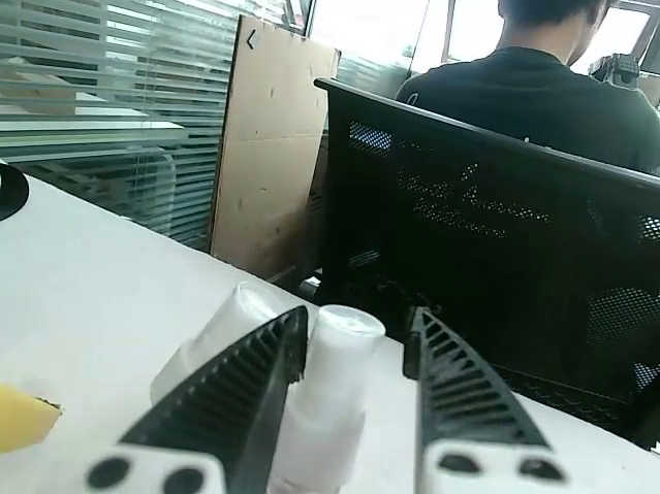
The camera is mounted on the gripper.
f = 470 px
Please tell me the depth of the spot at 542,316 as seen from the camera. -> The camera is 49.5 cm from the spot at 542,316.
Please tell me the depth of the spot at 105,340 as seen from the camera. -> The camera is 33.7 cm from the spot at 105,340.
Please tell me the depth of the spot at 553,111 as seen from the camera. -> The camera is 56.1 cm from the spot at 553,111.
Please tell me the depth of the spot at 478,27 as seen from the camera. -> The camera is 191.5 cm from the spot at 478,27.
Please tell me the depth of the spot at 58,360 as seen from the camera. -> The camera is 31.1 cm from the spot at 58,360.
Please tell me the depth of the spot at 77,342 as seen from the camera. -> The camera is 32.9 cm from the spot at 77,342.
